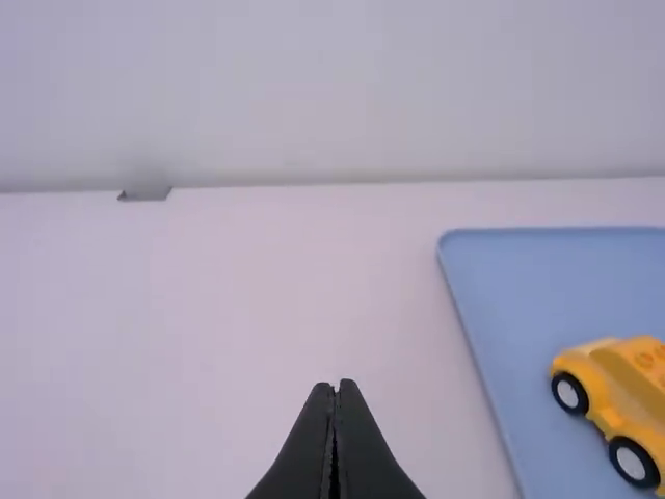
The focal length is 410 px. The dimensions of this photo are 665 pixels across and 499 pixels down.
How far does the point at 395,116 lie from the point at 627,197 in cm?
31.3

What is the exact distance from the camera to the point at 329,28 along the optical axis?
1.519ft

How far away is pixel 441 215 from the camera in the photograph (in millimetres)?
484

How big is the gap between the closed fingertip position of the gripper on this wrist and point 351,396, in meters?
0.013

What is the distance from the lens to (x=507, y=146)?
55.2 centimetres

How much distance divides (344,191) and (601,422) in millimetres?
372

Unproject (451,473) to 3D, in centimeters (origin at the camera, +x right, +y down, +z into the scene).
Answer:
(7.1, 13.3, 24.6)

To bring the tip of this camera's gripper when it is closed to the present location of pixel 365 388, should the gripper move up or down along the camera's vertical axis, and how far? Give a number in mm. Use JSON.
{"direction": "down", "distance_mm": 62}

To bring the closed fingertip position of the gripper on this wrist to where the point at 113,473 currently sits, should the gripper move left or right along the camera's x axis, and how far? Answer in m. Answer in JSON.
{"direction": "left", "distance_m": 0.136}

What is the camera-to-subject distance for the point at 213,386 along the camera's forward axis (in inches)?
11.76

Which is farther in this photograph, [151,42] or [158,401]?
[151,42]

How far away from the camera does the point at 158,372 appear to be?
0.309 meters

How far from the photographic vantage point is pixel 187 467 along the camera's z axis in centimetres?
25.1

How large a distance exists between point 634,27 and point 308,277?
1.567ft

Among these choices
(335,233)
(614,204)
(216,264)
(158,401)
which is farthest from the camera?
(614,204)

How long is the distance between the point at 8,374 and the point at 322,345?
0.790 ft

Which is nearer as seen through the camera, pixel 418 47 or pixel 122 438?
pixel 122 438

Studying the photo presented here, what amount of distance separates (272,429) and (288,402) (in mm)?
22

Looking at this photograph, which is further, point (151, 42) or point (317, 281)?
point (151, 42)

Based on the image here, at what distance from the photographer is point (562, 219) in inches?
18.55

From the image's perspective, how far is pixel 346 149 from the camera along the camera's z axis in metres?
0.550

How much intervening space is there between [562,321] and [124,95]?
1.782 feet

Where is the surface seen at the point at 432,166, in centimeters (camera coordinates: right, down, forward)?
(13.8, -12.2, 56.8)

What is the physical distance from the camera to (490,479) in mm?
242

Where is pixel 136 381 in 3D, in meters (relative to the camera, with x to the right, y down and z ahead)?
(-0.148, 0.095, 0.303)

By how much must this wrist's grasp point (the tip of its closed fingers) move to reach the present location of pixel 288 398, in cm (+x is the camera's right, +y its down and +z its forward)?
(-3.3, 6.8, 19.4)

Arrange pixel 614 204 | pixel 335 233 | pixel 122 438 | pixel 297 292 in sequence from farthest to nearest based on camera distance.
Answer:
pixel 614 204
pixel 335 233
pixel 297 292
pixel 122 438
